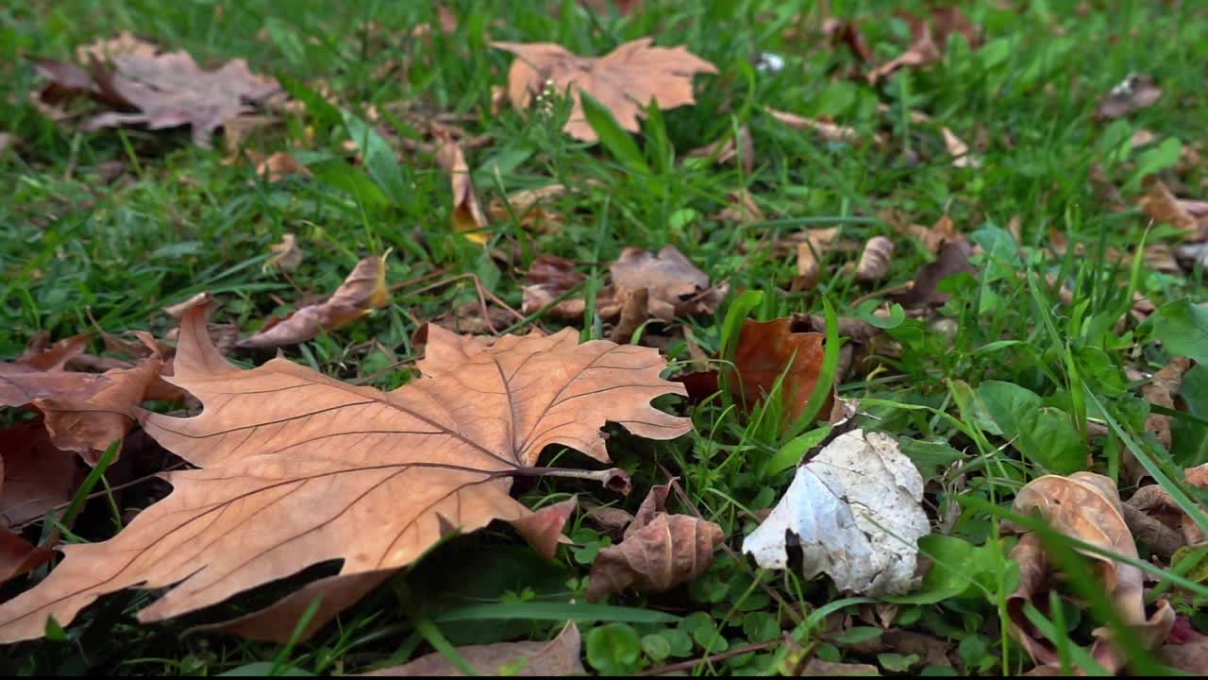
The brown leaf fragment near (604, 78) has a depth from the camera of 74.5cm.
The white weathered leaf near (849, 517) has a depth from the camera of 44.9cm.
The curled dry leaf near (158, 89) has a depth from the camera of 79.7cm.
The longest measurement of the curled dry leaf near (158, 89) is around 15.9cm.
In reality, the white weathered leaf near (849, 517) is 6.0cm wide.
